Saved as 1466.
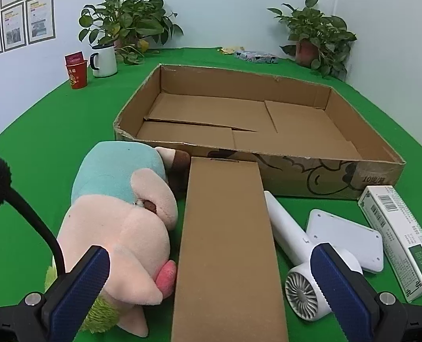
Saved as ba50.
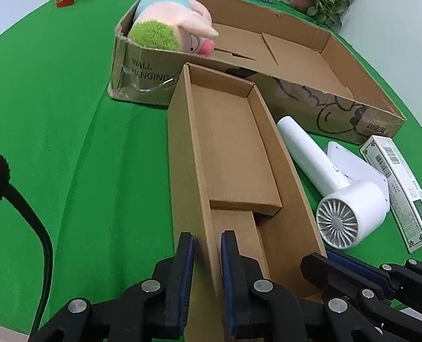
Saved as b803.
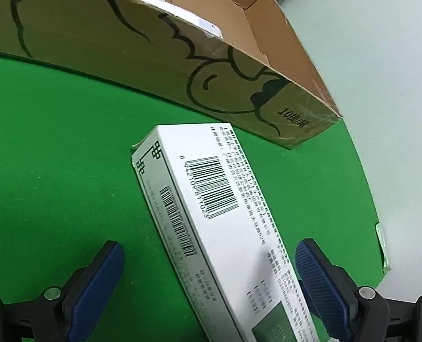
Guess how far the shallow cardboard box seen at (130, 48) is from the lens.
~14.2cm
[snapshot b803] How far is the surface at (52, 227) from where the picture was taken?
~11.4cm
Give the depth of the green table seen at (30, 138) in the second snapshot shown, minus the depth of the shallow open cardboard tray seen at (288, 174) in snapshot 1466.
-8.8cm
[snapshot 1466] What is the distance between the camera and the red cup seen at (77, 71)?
~67.9cm
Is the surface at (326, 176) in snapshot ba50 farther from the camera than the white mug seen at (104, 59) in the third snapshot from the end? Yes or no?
no
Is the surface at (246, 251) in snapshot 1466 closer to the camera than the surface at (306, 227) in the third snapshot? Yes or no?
yes
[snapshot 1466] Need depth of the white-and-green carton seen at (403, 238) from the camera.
~24.2cm
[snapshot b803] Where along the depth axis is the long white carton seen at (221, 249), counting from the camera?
~12.5cm
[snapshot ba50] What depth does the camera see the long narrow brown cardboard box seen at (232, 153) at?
~21.0cm
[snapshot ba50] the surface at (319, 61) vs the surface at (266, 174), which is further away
the surface at (319, 61)
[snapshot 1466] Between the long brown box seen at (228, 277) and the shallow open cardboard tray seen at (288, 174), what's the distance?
~18.2cm
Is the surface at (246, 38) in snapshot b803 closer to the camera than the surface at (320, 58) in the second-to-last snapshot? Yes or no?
yes
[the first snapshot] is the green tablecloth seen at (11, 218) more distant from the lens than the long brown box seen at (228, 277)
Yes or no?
yes
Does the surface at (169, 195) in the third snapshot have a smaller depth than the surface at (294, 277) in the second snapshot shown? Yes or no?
yes
